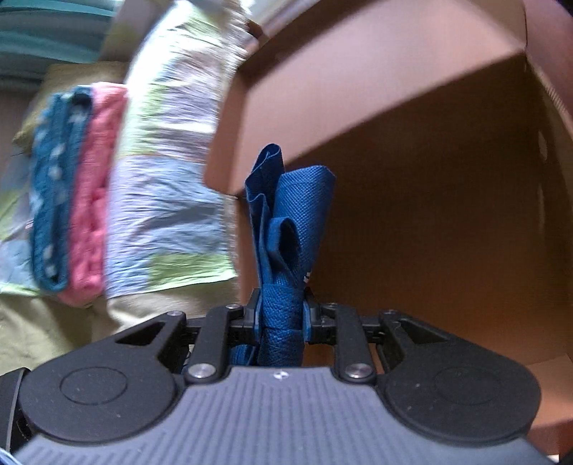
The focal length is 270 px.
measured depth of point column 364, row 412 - 45 mm
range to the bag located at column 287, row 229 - 111 mm
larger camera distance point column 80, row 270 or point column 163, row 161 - point column 163, row 161
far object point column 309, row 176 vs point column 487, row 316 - point column 487, row 316
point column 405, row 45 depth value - 164 mm
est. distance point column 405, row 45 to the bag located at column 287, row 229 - 194 mm
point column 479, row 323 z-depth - 198 mm
